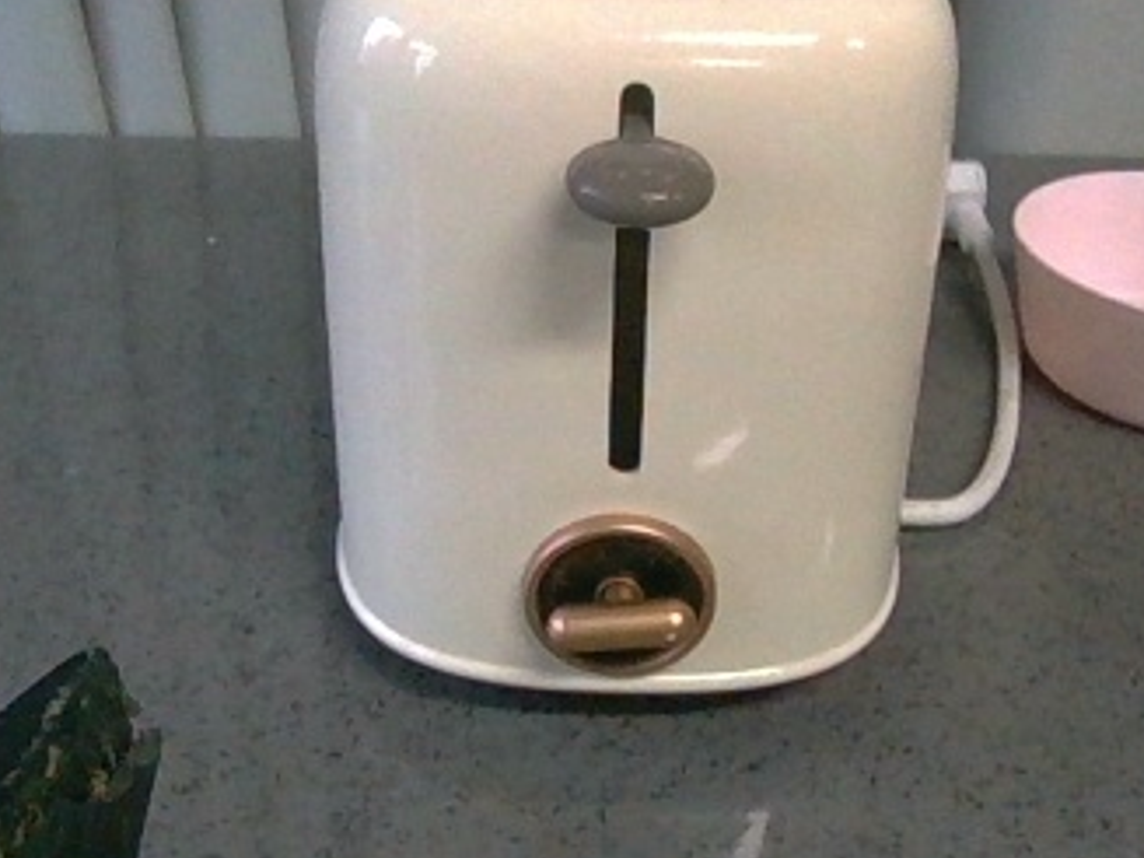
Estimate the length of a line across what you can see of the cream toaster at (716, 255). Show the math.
True size ≈ 11.5 cm
Edge pixels: (323, 255), (935, 255)
Apparent size = 935 − 323 = 612 px
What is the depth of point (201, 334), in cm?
45.6
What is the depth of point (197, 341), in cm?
45.3
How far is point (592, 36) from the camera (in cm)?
23.1
